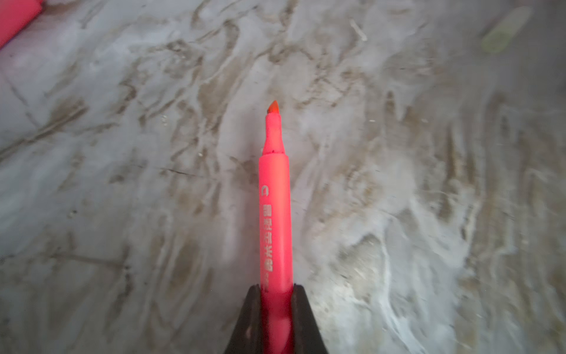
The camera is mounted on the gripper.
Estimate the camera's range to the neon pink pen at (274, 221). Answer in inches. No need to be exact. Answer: I'd say 4 inches.
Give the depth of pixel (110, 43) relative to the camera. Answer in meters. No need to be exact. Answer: Looks like 0.12 meters.
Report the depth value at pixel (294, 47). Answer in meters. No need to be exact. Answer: It's about 0.14 meters away.
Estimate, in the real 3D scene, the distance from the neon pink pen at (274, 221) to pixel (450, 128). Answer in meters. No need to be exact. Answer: Just about 0.15 meters.
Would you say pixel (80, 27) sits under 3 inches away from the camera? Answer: no
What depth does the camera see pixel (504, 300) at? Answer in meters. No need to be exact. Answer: Somewhere near 0.13 meters.
